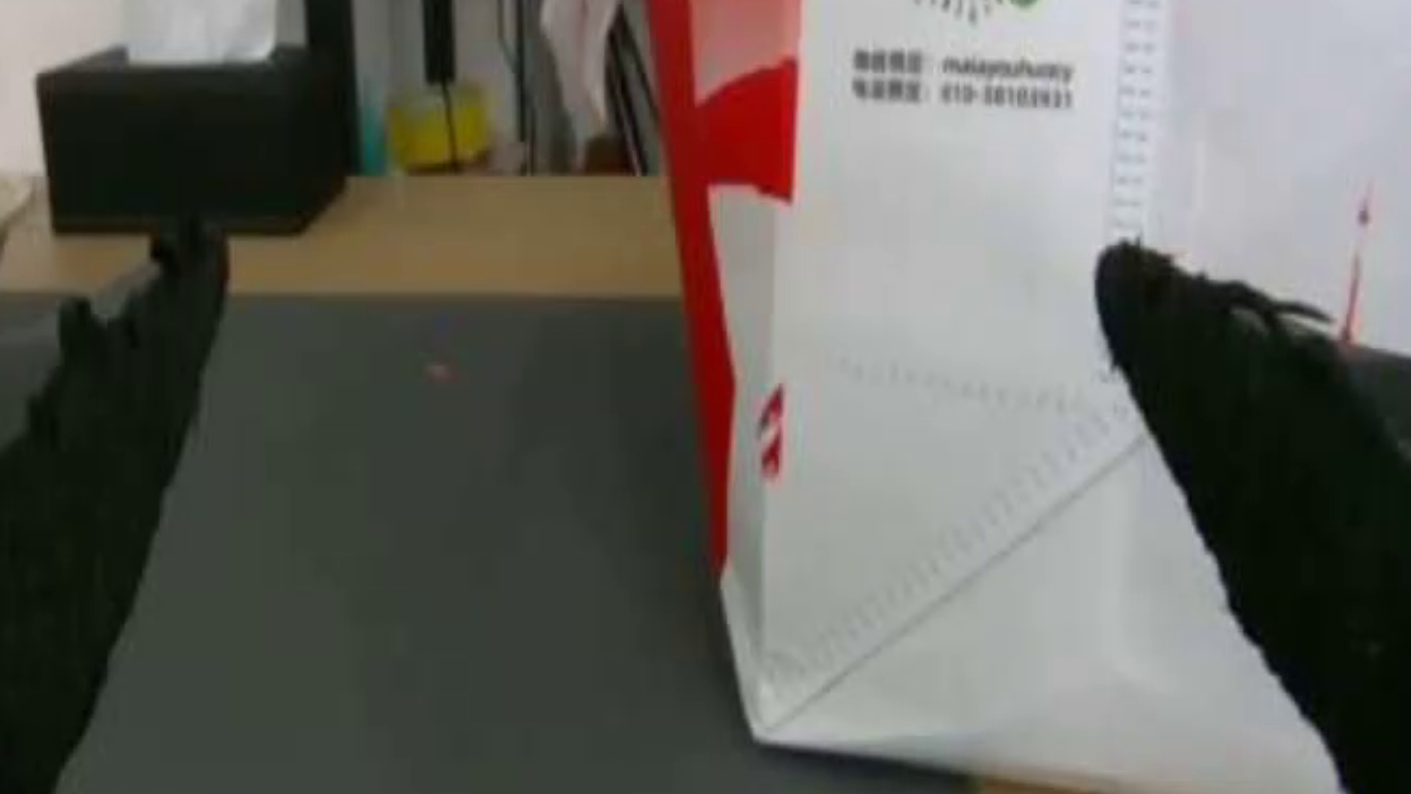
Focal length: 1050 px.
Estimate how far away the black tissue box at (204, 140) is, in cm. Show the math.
Physical size ≈ 22.4 cm
Endpoints: (44, 140), (343, 140)
Size in pixels = 343 − 44 = 299 px
Depth = focal length × physical size / size in pixels = 1050 × 22.4 / 299 = 78.7 cm
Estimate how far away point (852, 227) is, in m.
0.30
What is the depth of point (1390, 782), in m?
0.09
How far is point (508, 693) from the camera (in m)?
0.37
